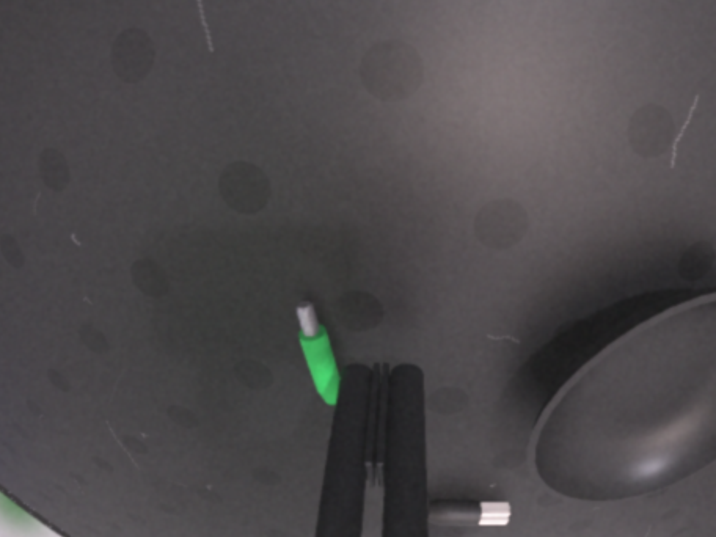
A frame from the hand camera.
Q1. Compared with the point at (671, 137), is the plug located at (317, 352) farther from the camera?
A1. yes

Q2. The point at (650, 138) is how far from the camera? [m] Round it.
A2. 0.10 m

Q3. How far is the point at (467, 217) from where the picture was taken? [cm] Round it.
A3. 12 cm

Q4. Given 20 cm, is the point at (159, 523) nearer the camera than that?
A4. no

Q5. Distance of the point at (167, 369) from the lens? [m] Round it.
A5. 0.16 m

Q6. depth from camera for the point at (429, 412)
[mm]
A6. 161 mm

